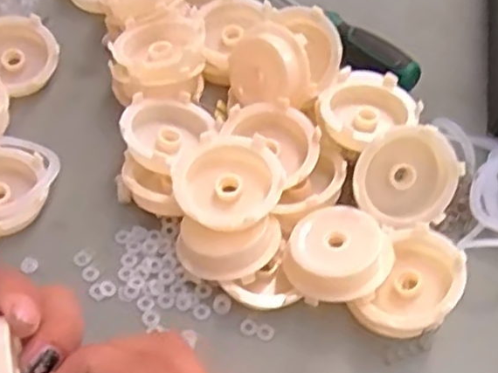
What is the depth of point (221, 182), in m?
0.349
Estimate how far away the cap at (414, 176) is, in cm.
36.2
